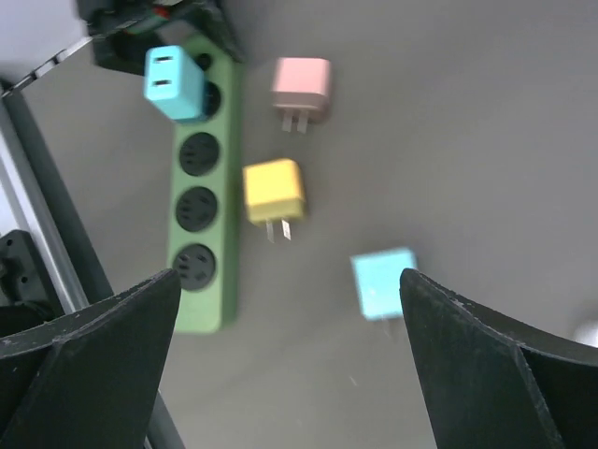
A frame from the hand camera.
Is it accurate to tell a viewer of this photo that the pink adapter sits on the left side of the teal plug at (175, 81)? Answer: No
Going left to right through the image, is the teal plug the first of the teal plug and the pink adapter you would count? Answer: Yes
